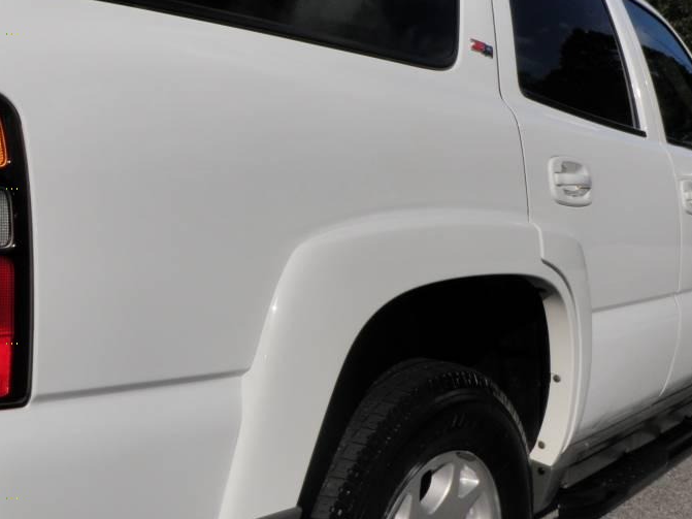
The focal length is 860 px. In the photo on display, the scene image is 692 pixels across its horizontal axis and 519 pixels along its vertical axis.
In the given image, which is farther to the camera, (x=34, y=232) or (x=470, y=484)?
(x=470, y=484)

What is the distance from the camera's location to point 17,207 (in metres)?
1.18

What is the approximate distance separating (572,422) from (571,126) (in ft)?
2.64

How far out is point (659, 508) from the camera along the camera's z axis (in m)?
3.48

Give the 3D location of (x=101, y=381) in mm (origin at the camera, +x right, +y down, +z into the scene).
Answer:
(-357, 177, 1259)

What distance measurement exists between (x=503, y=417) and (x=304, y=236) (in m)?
0.79

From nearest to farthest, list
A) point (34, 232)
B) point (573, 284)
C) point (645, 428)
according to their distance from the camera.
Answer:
point (34, 232)
point (573, 284)
point (645, 428)

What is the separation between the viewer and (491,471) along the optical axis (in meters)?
2.01

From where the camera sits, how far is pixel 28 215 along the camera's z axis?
1.19 metres

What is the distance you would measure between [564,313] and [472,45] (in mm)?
719

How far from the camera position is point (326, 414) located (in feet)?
5.70

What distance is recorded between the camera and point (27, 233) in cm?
119

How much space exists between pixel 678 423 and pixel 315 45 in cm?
239

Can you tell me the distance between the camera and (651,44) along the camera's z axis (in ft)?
10.9

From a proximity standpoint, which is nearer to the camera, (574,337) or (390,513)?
(390,513)

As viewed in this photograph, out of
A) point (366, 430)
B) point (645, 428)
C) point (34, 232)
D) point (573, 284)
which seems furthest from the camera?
point (645, 428)

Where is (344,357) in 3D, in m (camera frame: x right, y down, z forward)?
(0.00, 0.18, 1.57)

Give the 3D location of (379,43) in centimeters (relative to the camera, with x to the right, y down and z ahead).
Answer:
(7, -47, 185)

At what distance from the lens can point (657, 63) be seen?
332 centimetres

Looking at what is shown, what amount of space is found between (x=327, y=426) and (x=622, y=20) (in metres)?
2.05

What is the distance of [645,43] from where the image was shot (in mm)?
3254

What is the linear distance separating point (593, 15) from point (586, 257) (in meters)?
1.01

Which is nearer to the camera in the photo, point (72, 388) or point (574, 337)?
point (72, 388)
